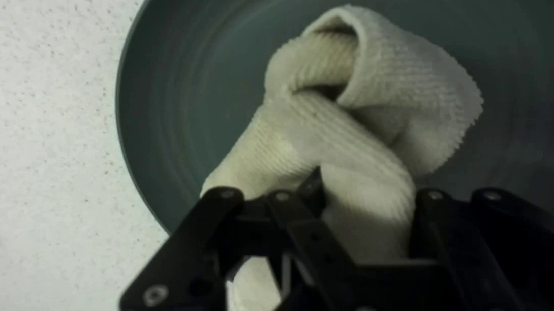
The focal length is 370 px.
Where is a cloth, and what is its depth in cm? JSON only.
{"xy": [368, 112], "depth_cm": 13.6}
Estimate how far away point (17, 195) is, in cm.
30.0
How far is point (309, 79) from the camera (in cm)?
12.6
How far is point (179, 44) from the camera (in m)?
0.209
